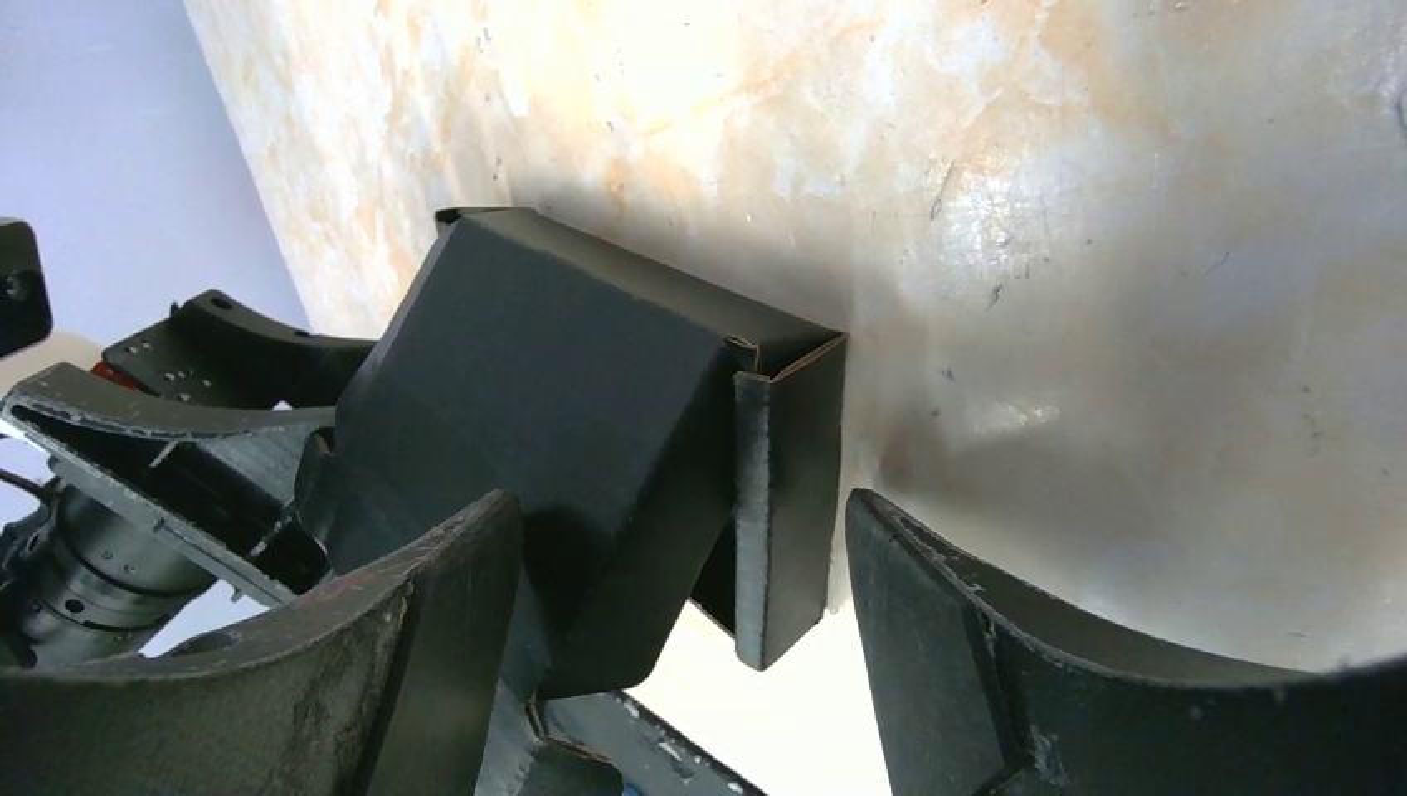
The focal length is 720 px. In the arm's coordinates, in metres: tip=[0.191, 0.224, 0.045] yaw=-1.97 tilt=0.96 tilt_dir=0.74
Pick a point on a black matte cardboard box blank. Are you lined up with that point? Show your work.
Black matte cardboard box blank: pixel (632, 402)
Spot straight below the gripper: (684, 501)
Gap right in the picture: about -0.013 m
Gap up in the picture: about 0.018 m
Picture right, in the arm's axes = (cos(yaw), sin(yaw)) = (cos(-1.97), sin(-1.97)) = (-0.389, -0.921)
Picture up, in the arm's axes = (-sin(yaw), cos(yaw)) = (0.921, -0.389)
Move = gap right * picture right + gap up * picture up = -0.013 * (-0.389, -0.921) + 0.018 * (0.921, -0.389) = (0.022, 0.005) m
Goal = tip + move = (0.191, 0.224) + (0.022, 0.005) = (0.213, 0.229) m
Distance to move = sqrt(0.022^2 + 0.005^2) = 0.023 m
Lined up (within 0.02 m)? 0.023 >= 0.02, so no
